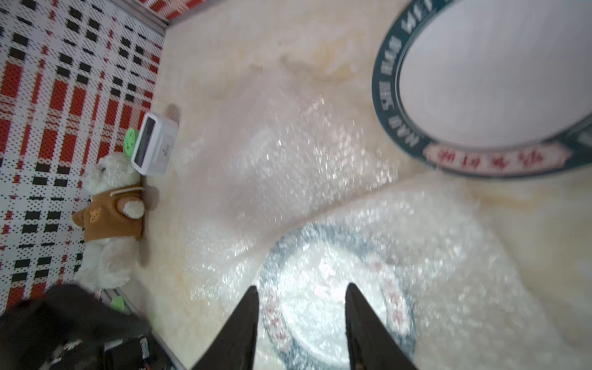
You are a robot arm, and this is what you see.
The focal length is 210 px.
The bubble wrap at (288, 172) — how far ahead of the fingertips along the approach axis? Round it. 0.22 metres ahead.
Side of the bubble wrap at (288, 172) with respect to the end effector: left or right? Left, as far as I can tell.
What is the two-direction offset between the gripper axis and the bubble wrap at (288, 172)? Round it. Move the gripper 0.01 metres left and 0.04 metres down.
